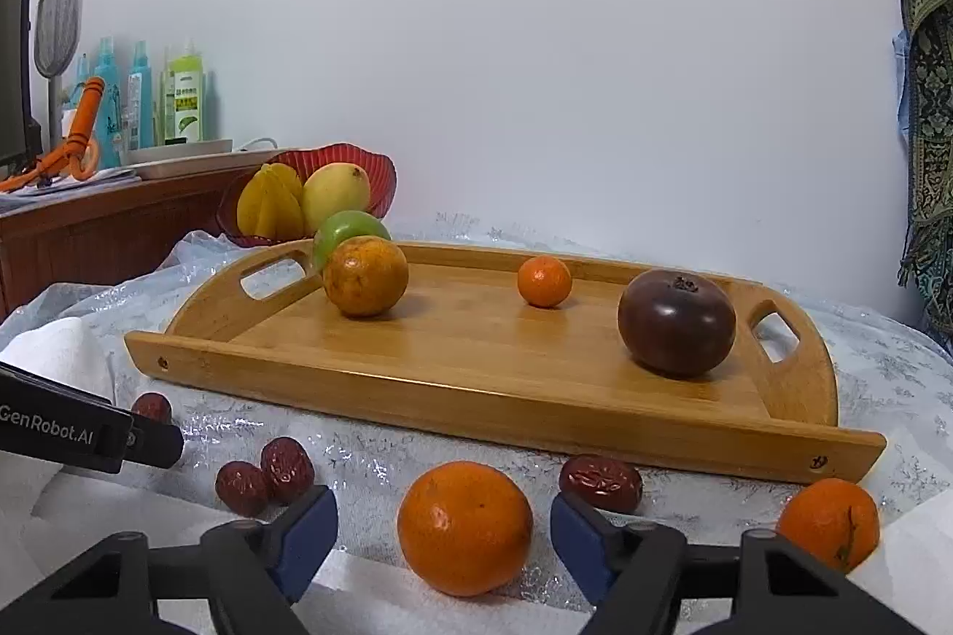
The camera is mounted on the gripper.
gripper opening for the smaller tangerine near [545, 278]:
0.04 metres.
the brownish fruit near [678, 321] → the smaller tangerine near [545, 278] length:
0.12 metres.
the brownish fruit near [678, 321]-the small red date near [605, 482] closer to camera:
The small red date.
